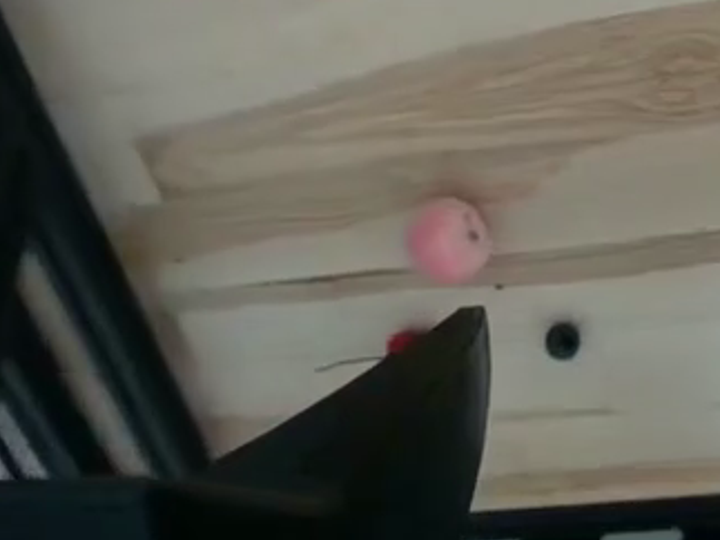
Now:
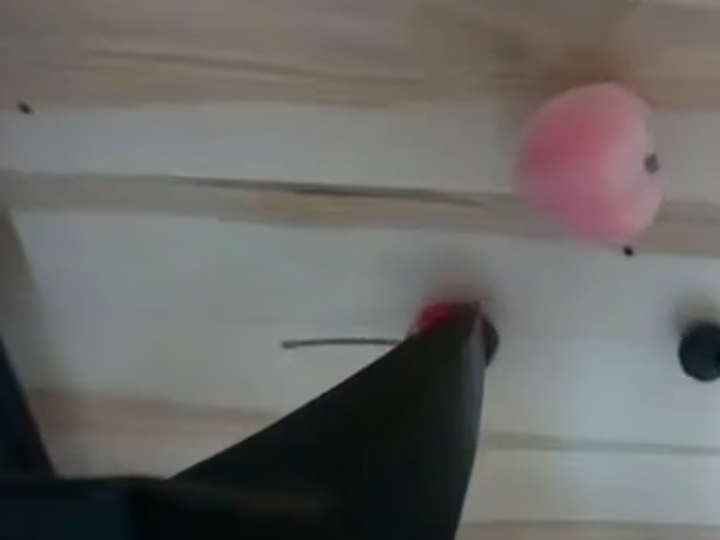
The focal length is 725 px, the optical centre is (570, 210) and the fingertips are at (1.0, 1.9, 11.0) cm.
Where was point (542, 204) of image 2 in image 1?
[415, 266]
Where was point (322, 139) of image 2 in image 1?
[318, 250]
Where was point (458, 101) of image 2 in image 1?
[382, 218]
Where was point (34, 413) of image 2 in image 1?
[204, 434]
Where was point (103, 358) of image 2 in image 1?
[235, 393]
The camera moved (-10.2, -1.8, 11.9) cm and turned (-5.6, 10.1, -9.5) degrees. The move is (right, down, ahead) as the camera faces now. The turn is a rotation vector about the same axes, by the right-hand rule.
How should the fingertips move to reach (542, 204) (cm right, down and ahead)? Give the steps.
Same point in image 1: (415, 266)
Lens distortion: small
Without the rotation = (415, 266) rotated by (5.6, -10.1, 9.5) degrees = (274, 158)
Parallax in x = 274 - 542 = -268 px
Pixels from centre = 274 - 570 = -296 px
Depth = (focal length · move right - pixels from centre · move ahead) / parallax = (725 · (-10.2) - (-296) · 11.9) / (-268) = (-7395 - (-3522.4)) / (-268) = -3872.6 / (-268) = 14.4 cm
Right of the camera = (x - centre x) · depth / focal length = (542 - 570) · 14.4 / 725 = -0.6 cm
Down from the camera = (y - centre y) · depth / focal length = (204 - 210) · 14.4 / 725 = -0.1 cm
From the fingertips = (right, down, depth) - fingertips = (-0.6, -0.1, 14.4) - (1.0, 1.9, 11.0) = (-1.6, -2.0, 3.4) cm
Between the fingers? no
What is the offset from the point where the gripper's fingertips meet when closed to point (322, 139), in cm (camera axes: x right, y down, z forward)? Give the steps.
Same point in image 1: (318, 250)
Lens distortion: small
Without the rotation = (318, 250) rotated by (5.6, -10.1, 9.5) degrees = (166, 123)
Parallax in x = 166 - 322 = -156 px
Pixels from centre = 166 - 570 = -404 px
Depth = (focal length · move right - pixels from centre · move ahead) / parallax = (725 · (-10.2) - (-404) · 11.9) / (-156) = (-7395 - (-4807.6)) / (-156) = -2587.4 / (-156) = 16.6 cm
Right of the camera = (x - centre x) · depth / focal length = (322 - 570) · 16.6 / 725 = -5.7 cm
Down from the camera = (y - centre y) · depth / focal length = (139 - 210) · 16.6 / 725 = -1.6 cm
From the fingertips = (right, down, depth) - fingertips = (-5.7, -1.6, 16.6) - (1.0, 1.9, 11.0) = (-6.7, -3.5, 5.6) cm
Between the fingers? no
